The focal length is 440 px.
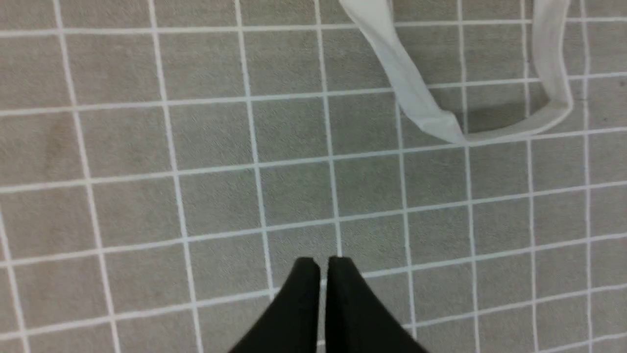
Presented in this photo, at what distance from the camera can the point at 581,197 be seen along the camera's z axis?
32.6 centimetres

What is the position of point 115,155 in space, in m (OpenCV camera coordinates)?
(-0.112, -0.015, 0.248)

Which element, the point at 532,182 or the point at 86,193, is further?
the point at 532,182

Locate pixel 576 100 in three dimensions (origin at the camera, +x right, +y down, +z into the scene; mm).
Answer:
(187, -58, 318)

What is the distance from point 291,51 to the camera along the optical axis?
0.267 metres

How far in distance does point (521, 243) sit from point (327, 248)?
14.4 cm

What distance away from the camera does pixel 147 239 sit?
0.838ft

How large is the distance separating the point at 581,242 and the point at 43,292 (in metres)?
0.358

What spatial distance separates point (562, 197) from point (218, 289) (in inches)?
9.79

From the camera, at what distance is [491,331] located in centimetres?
31.7

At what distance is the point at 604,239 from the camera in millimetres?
335

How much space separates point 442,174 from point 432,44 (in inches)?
3.35

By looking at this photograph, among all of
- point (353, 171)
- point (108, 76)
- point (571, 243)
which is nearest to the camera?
point (108, 76)

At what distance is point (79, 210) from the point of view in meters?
0.246

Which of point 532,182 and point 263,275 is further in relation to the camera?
point 532,182

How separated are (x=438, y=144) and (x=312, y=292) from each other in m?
0.222

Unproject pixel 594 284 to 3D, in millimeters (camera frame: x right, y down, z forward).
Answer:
(211, 78, 336)

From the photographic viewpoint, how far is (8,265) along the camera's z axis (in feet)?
0.786

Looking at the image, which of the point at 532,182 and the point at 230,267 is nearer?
the point at 230,267

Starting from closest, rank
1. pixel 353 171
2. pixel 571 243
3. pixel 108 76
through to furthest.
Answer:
pixel 108 76 < pixel 353 171 < pixel 571 243

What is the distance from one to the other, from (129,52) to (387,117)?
0.515 ft

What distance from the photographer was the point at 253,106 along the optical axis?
10.38 inches

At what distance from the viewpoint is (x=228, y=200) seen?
26.5cm
